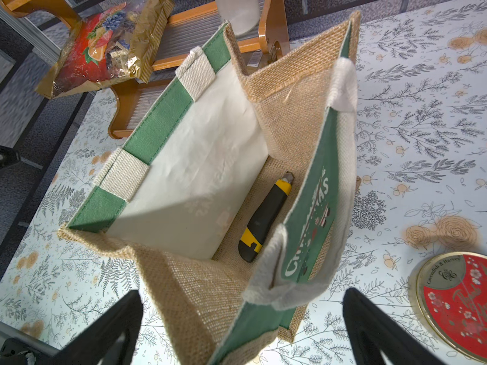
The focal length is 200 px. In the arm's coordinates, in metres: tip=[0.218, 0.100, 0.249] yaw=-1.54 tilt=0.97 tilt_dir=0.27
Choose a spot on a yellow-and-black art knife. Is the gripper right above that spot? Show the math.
Yellow-and-black art knife: at (264, 217)
Going straight down, the gripper lands at: (242, 300)
Offset right in the image ~ -0.040 m (measured in the arm's xy plane; from this camera angle, the point appears right of the landing spot)
Offset up in the image ~ 0.114 m
Image right, in the arm's axes = (cos(yaw), sin(yaw)) = (cos(-1.54), sin(-1.54)) = (0.031, -1.000)
Image up, in the arm's axes = (-sin(yaw), cos(yaw)) = (1.000, 0.031)
Move = offset right * image right + offset up * image up = -0.040 * (0.031, -1.000) + 0.114 * (1.000, 0.031) = (0.113, 0.044) m
New position = tip + move = (0.218, 0.100) + (0.113, 0.044) = (0.331, 0.144) m
Distance to move = sqrt(0.113**2 + 0.044**2) = 0.121 m
Lined up (within 0.02 m)? 0.121 >= 0.02, so no
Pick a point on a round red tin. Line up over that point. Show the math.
Round red tin: at (476, 303)
Going straight down, the gripper lands at: (242, 300)
Offset right in the image ~ 0.187 m
Offset up in the image ~ -0.004 m
Image right, in the arm's axes = (cos(yaw), sin(yaw)) = (cos(-1.54), sin(-1.54)) = (0.031, -1.000)
Image up, in the arm's axes = (-sin(yaw), cos(yaw)) = (1.000, 0.031)
Move = offset right * image right + offset up * image up = 0.187 * (0.031, -1.000) + (-0.004) * (1.000, 0.031) = (0.002, -0.187) m
New position = tip + move = (0.218, 0.100) + (0.002, -0.187) = (0.220, -0.087) m
Distance to move = sqrt(0.002**2 + (-0.187)**2) = 0.187 m
Already lined up (within 0.02 m)? 0.187 >= 0.02, so no
